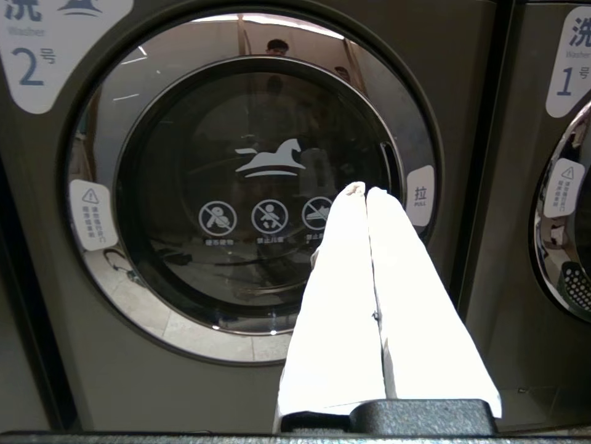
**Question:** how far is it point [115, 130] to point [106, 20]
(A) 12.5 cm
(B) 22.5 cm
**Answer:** A

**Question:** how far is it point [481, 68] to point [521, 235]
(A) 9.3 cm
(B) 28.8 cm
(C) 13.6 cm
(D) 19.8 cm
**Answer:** B

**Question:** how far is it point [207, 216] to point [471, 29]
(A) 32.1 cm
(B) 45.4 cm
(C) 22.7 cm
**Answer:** B

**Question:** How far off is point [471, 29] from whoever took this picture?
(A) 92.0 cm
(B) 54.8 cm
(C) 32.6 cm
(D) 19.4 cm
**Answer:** B

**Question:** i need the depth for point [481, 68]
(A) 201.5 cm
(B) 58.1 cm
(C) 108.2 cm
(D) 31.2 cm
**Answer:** B

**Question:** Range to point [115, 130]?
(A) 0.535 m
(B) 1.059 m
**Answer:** A

